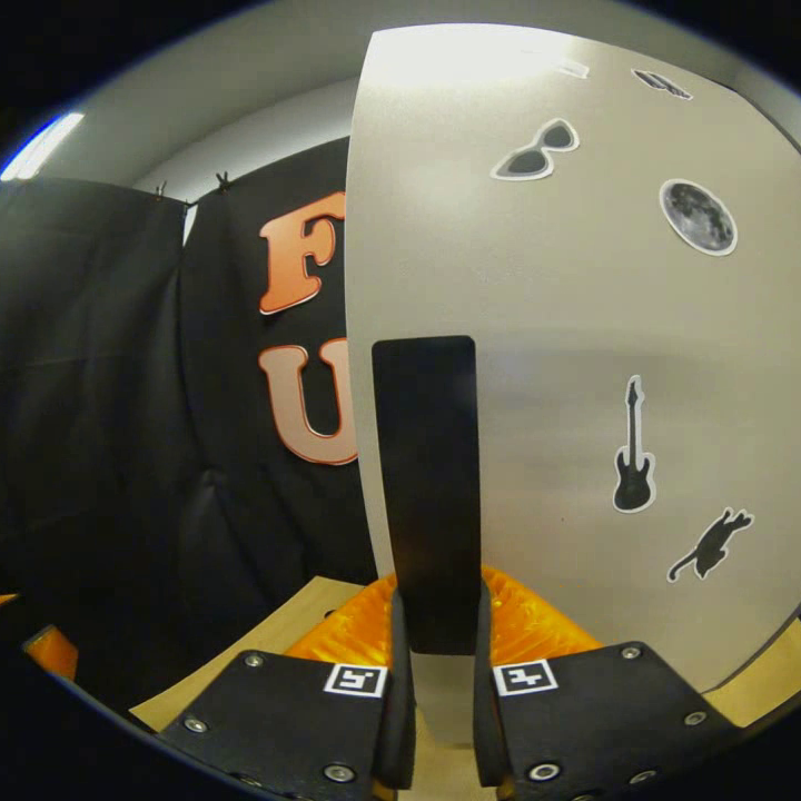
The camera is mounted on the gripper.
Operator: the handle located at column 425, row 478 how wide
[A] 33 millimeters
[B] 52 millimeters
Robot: [A] 33 millimeters
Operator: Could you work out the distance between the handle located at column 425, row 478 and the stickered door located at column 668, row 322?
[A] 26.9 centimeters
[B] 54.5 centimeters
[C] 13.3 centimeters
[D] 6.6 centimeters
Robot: [C] 13.3 centimeters
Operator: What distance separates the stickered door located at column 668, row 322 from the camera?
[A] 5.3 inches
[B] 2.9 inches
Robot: [A] 5.3 inches
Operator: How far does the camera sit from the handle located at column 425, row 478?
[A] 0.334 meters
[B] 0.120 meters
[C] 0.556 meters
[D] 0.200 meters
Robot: [B] 0.120 meters
